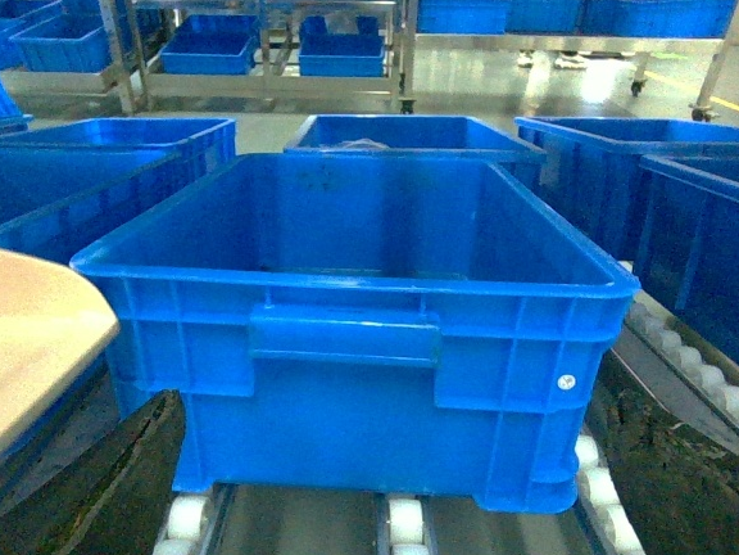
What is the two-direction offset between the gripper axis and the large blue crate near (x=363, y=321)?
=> 0.2 cm left / 7.8 cm down.
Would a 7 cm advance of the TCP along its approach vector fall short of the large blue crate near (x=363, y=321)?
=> Yep.
